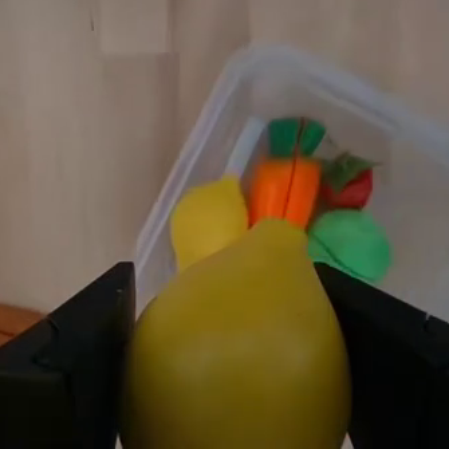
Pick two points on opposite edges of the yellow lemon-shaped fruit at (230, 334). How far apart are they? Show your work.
Physical size ~ 3.7 cm
Edges: (134, 334), (341, 334)
Size in pixels = 341 - 134 = 207 px
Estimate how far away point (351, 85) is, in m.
0.279
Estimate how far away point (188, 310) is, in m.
0.074
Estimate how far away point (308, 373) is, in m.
0.069
